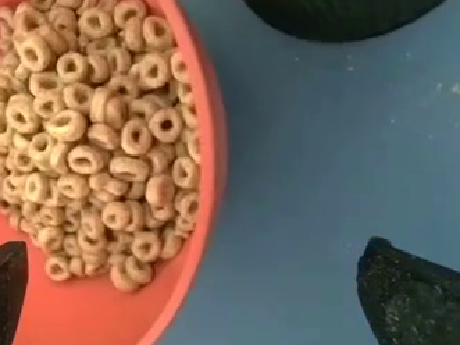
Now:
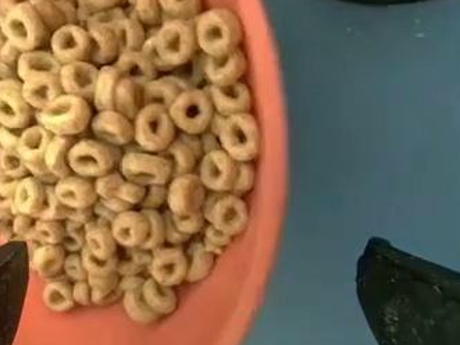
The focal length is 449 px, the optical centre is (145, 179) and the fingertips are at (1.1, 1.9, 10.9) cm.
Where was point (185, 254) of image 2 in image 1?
[160, 237]
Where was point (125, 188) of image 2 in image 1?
[112, 183]
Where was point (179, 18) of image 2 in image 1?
[158, 51]
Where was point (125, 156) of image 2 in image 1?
[113, 159]
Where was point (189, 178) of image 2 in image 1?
[162, 178]
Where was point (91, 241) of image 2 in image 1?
[84, 224]
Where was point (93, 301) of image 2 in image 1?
[86, 272]
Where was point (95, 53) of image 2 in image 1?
[91, 75]
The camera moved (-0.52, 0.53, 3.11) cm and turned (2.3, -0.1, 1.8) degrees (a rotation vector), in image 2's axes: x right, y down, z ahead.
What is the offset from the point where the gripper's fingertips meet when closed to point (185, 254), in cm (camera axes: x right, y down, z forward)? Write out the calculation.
Same point in image 1: (160, 237)
Lens distortion: small
Corrected for the turn = (160, 237) rotated by (-2.3, 0.1, -1.8) degrees = (163, 255)
Disparity in x = 163 - 185 = -22 px
Pixels from centre = 163 - 145 = 18 px
Depth = (focal length · move right - pixels from centre · move ahead) / disparity = (449 · (-0.52) - 18 · 3.11) / (-22) = (-233.48 - 55.98) / (-22) = -289.46 / (-22) = 13.2 cm
Right of the camera = (x - centre x) · depth / focal length = (185 - 145) · 13.2 / 449 = 1.2 cm
Down from the camera = (y - centre y) · depth / focal length = (254 - 179) · 13.2 / 449 = 2.2 cm
From the fingertips = (right, down, depth) - fingertips = (1.2, 2.2, 13.2) - (1.1, 1.9, 10.9) = (0.1, 0.3, 2.3) cm
If I closed now, would that point be between the fingertips? no
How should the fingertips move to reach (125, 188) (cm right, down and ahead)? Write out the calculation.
Same point in image 1: (112, 183)
Lens distortion: small
Corrected for the turn = (112, 183) rotated by (-2.3, 0.1, -1.8) degrees = (113, 202)
Disparity in y = 202 - 188 = 14 px
Pixels from centre = 202 - 179 = 23 px
Depth = (focal length · move down - pixels from centre · move ahead) / disparity = (449 · 0.53 - 23 · 3.11) / 14 = (237.97 - 71.53) / 14 = 166.44 / 14 = 11.9 cm
Right of the camera = (x - centre x) · depth / focal length = (125 - 145) · 11.9 / 449 = -0.5 cm
Down from the camera = (y - centre y) · depth / focal length = (188 - 179) · 11.9 / 449 = 0.2 cm
From the fingertips = (right, down, depth) - fingertips = (-0.5, 0.2, 11.9) - (1.1, 1.9, 10.9) = (-1.6, -1.7, 1.0) cm
If I closed now, would that point be between the fingertips? maybe
